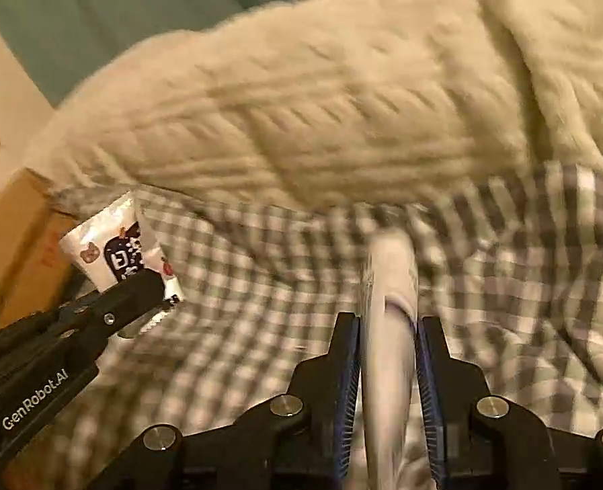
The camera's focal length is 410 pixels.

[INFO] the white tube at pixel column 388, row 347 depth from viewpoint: 105 millimeters
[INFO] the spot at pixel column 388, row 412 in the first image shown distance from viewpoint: 95 millimeters
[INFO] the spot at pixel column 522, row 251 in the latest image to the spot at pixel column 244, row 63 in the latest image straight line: 239 millimeters
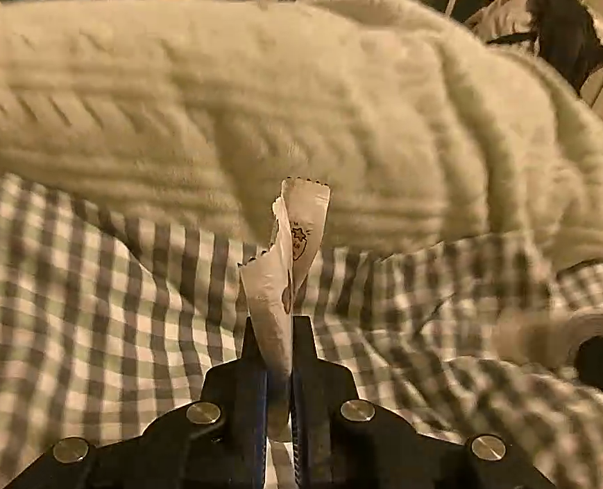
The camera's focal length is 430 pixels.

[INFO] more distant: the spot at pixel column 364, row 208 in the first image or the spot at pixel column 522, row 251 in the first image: the spot at pixel column 364, row 208 in the first image
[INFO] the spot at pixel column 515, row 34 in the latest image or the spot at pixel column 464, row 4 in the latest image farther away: the spot at pixel column 464, row 4 in the latest image
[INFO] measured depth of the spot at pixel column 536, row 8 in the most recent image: 1309 millimeters
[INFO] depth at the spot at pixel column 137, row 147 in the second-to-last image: 358 millimeters
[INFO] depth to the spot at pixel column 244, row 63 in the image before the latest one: 293 millimeters
